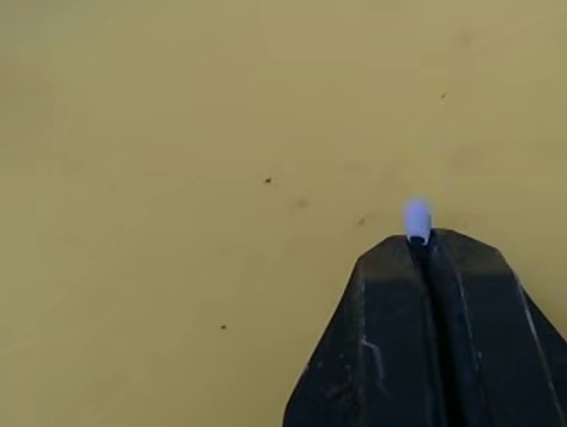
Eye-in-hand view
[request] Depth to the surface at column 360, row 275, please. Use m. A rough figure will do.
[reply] About 0.08 m
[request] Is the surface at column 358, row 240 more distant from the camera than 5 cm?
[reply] Yes
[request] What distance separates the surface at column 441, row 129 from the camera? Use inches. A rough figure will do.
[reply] About 5 in
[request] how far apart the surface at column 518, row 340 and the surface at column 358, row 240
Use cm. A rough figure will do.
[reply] About 5 cm
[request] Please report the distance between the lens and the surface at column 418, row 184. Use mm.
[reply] About 117 mm
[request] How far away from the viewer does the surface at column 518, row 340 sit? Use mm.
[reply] About 67 mm
